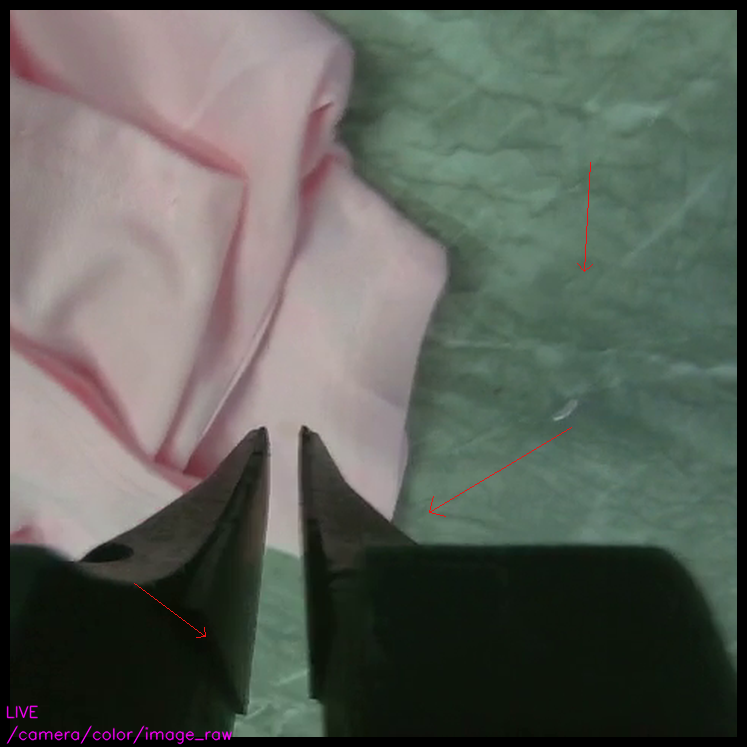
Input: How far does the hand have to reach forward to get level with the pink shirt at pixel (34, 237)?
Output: 5.4 cm
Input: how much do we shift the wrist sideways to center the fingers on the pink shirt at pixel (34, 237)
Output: 7.1 cm to the left
